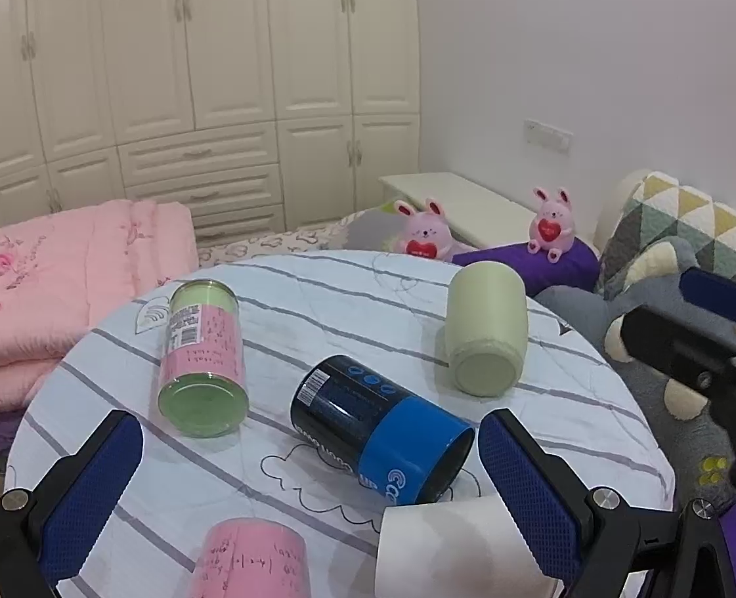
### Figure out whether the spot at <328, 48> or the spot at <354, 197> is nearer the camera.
the spot at <328, 48>

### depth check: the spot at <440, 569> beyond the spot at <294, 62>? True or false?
false

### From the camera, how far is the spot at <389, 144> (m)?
approx. 2.09 m

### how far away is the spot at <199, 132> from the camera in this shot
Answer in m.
approx. 1.70 m

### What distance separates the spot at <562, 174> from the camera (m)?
approx. 1.26 m

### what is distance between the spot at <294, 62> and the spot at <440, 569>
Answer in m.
approx. 2.03 m

